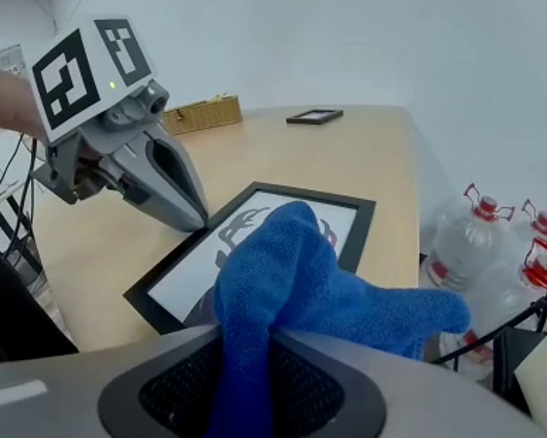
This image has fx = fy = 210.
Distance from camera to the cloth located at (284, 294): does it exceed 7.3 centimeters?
yep
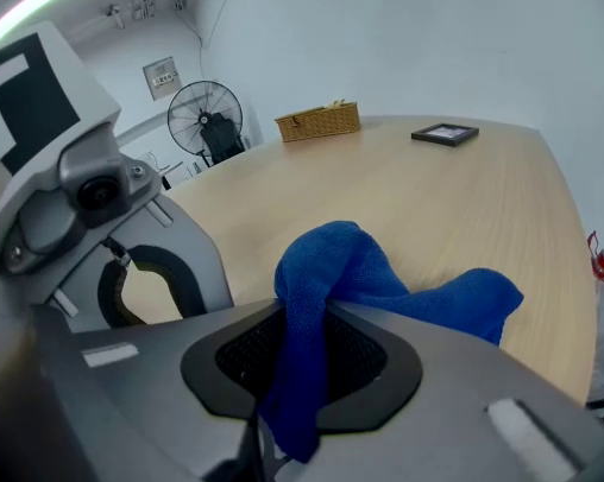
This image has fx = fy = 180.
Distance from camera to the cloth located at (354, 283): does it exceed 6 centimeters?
yep
